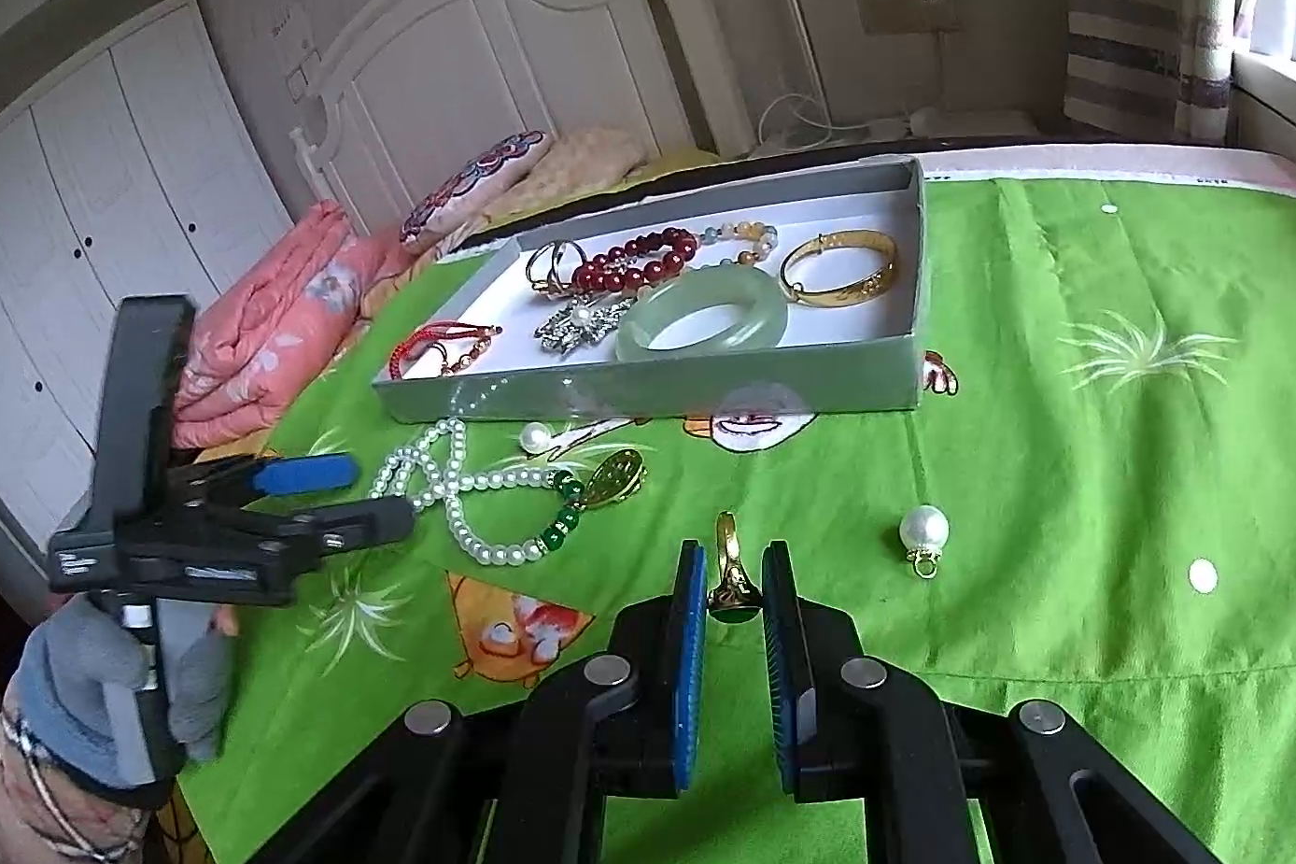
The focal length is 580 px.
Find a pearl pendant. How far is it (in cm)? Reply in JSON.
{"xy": [922, 530], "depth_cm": 14.5}
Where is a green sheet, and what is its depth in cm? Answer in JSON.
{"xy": [1181, 429], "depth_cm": 14.3}
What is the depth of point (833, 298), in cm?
24.7
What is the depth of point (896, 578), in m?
0.148
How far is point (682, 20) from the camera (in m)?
0.872
